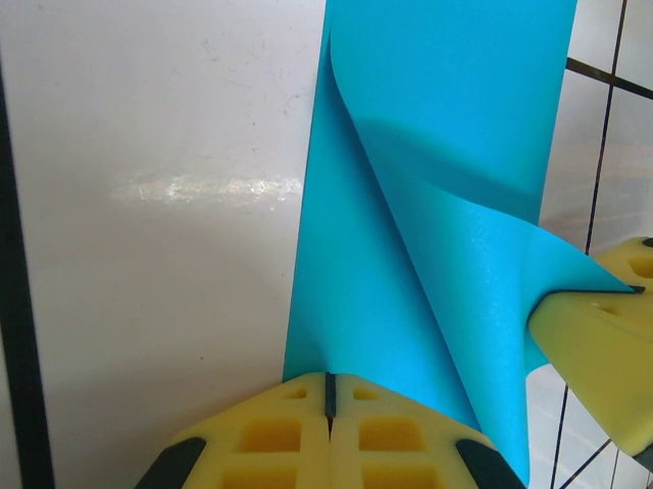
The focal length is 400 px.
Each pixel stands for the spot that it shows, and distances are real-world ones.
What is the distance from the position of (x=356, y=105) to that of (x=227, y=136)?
0.03 metres

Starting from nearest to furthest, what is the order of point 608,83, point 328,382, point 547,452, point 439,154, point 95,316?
point 95,316, point 328,382, point 439,154, point 608,83, point 547,452

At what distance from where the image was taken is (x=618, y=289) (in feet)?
0.34

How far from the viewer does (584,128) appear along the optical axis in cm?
15.5

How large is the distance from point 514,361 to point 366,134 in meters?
0.07

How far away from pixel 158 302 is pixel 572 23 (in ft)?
0.51

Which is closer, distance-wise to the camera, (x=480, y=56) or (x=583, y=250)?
(x=480, y=56)

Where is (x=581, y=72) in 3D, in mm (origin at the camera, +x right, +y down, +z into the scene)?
(94, -64, 146)

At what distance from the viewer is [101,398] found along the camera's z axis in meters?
0.07

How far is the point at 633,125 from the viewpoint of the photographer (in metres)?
0.18

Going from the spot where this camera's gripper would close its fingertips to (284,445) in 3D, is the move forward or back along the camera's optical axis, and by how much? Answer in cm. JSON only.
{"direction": "back", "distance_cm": 2.1}

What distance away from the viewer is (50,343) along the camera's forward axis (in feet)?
0.20

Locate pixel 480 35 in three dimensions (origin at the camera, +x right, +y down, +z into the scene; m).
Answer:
(0.042, -0.057, 0.108)

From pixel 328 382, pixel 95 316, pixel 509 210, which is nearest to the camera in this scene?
pixel 95 316

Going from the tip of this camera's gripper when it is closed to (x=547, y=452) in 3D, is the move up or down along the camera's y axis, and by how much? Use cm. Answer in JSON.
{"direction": "down", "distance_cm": 6.4}

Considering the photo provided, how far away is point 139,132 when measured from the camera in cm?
6.3

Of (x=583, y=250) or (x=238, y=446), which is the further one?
(x=583, y=250)

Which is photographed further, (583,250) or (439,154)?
(583,250)

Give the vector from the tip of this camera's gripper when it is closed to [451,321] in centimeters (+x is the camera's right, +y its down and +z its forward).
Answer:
(3.0, -1.6, 0.5)

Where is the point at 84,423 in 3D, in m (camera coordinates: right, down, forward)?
(-0.039, 0.029, 0.065)

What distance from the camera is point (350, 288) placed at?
95 millimetres

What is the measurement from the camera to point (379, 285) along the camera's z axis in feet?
0.33

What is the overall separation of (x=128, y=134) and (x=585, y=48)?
159 mm

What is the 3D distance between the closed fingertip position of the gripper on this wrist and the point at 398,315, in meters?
0.03

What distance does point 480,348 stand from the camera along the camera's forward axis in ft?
0.33

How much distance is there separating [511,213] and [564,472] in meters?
0.16
